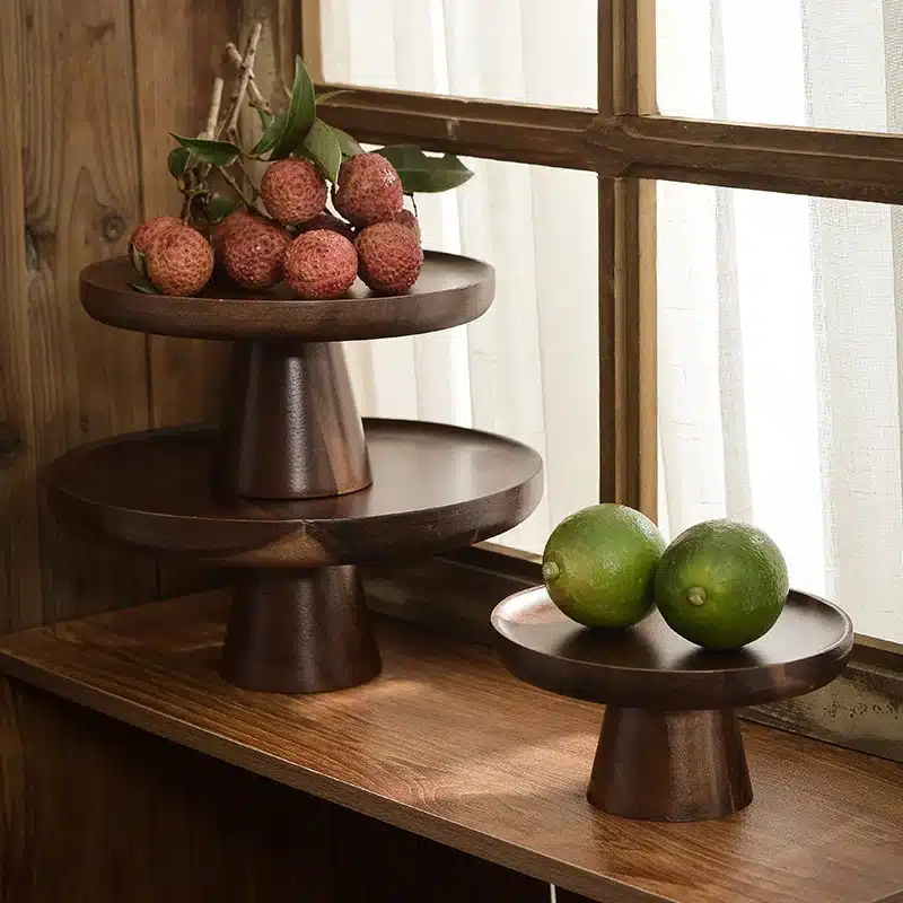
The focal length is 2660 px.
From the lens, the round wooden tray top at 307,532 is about 4.0 ft away.
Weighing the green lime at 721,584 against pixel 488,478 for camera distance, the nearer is the green lime at 721,584.
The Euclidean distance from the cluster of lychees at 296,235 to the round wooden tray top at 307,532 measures 0.5 ft.
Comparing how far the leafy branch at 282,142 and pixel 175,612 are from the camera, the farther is pixel 175,612.
